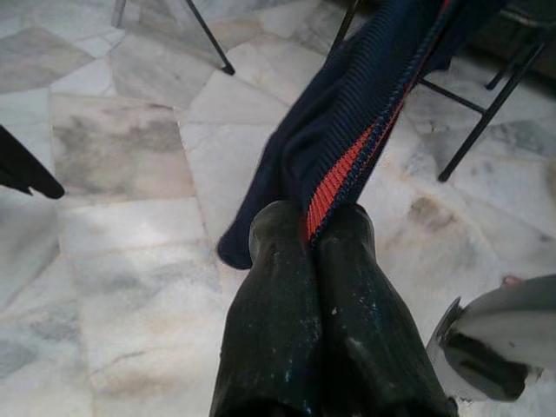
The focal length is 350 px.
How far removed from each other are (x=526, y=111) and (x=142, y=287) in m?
1.152

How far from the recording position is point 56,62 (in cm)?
96.7

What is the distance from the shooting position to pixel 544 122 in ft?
3.312

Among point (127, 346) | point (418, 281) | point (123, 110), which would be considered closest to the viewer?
point (127, 346)

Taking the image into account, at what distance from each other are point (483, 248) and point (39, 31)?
4.415 feet

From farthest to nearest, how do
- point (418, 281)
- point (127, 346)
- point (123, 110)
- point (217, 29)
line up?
point (217, 29) > point (123, 110) > point (418, 281) > point (127, 346)

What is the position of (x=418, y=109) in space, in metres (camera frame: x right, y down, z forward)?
(0.404, -0.283, 0.999)

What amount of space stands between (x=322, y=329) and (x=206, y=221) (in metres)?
0.741

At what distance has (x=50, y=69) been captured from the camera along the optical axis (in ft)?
3.129

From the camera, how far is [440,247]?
2.624 feet

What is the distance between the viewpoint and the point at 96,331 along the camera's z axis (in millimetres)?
651

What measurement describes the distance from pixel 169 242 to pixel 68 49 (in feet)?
2.264

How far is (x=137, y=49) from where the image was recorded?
3.341 feet

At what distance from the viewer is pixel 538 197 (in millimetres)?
887

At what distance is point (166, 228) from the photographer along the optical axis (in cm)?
76.5

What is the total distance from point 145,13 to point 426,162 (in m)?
0.968

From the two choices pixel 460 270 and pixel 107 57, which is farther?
pixel 107 57

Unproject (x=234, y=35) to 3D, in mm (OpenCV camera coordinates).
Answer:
(-133, -541, 1084)

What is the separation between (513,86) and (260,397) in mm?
874

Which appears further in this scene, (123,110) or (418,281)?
(123,110)

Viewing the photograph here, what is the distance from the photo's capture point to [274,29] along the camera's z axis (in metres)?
1.112

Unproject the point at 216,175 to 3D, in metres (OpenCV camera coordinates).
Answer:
(-0.147, -0.081, 0.843)

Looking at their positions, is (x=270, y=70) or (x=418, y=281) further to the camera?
(x=270, y=70)
